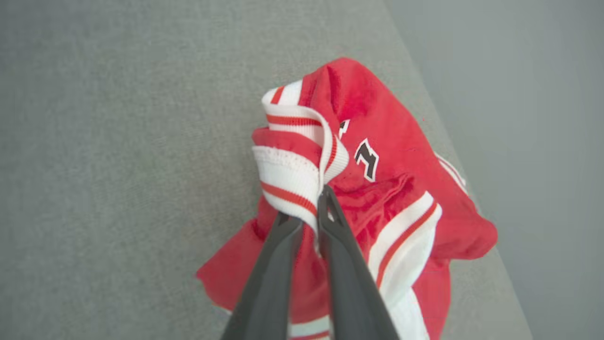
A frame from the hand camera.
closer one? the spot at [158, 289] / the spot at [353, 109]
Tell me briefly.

That's the spot at [353, 109].

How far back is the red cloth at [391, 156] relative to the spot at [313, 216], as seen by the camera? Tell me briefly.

I'd say 5.9 cm.

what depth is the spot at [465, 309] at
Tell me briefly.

Somewhere near 24.1 cm.

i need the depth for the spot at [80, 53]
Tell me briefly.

About 17.5 cm.

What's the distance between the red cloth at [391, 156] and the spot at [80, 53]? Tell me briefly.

Approximately 24.7 cm.

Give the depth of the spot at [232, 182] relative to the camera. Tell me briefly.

18.5 cm from the camera.

